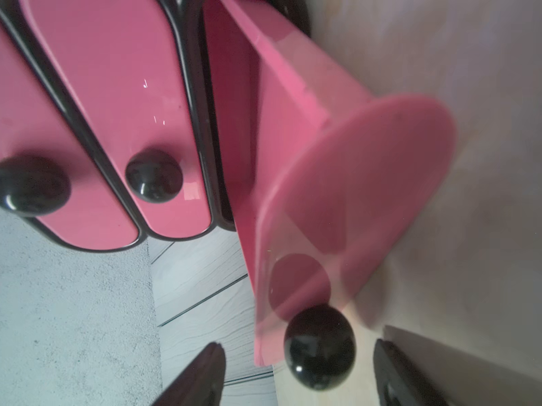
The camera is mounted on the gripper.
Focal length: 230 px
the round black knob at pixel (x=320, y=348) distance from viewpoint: 8 centimetres
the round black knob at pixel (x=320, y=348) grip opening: 3 centimetres
